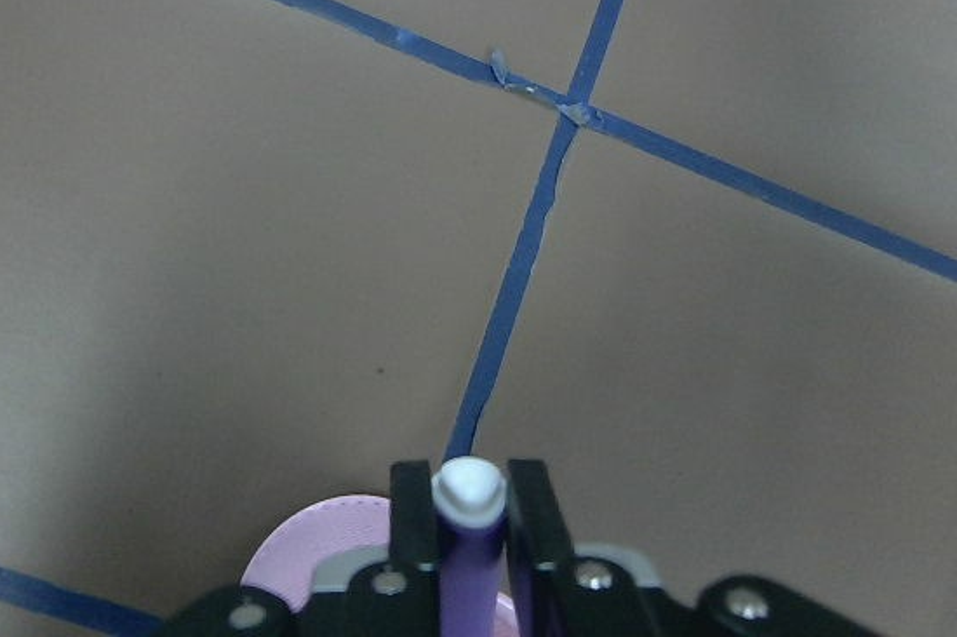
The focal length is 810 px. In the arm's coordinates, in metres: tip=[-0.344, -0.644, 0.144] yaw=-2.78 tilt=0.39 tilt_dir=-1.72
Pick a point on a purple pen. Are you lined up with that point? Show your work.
Purple pen: at (468, 568)
Spot straight below the gripper: (467, 511)
Error right in the picture ≈ -0.002 m
Error up in the picture ≈ -0.010 m
Picture right, in the arm's axes = (cos(yaw), sin(yaw)) = (cos(-2.78), sin(-2.78)) = (-0.935, -0.354)
Picture up, in the arm's axes = (-sin(yaw), cos(yaw)) = (0.354, -0.935)
Move = error right × picture right + error up × picture up = -0.002 × (-0.935, -0.354) + (-0.010) × (0.354, -0.935) = (-0.002, 0.010) m
New position = tip + move = (-0.344, -0.644) + (-0.002, 0.010) = (-0.346, -0.634) m
Length of the move = √((-0.002)² + 0.010²) = 0.010 m
Lined up (within 0.02 m)? 0.010 < 0.02, so yes
